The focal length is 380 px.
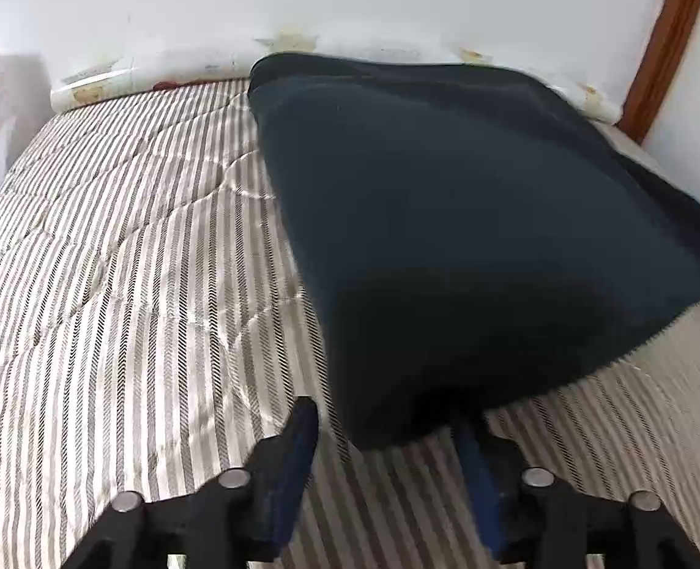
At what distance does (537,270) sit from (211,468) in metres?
0.14

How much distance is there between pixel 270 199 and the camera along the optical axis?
0.24 metres

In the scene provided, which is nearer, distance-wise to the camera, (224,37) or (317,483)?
(317,483)

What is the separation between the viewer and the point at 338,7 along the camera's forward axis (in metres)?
0.39

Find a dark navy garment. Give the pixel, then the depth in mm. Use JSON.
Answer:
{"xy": [471, 229], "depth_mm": 119}

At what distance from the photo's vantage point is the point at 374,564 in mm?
104

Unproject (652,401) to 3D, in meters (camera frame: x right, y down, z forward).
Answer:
(0.170, 0.064, 0.155)

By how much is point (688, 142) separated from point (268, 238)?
30.53 inches

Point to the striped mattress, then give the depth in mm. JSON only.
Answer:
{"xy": [104, 278], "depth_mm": 187}

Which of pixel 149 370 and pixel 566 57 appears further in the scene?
pixel 566 57

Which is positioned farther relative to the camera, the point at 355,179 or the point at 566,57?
the point at 566,57

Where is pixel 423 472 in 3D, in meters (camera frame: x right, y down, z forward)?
(0.027, 0.071, 0.129)

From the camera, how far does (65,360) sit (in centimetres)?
14.8

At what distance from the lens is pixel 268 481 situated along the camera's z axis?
7.3 cm

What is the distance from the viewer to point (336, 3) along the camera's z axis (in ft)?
1.25

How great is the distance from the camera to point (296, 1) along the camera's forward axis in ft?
1.21

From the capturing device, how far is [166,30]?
13.83 inches

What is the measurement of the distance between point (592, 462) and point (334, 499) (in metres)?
0.12

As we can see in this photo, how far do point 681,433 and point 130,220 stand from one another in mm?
371
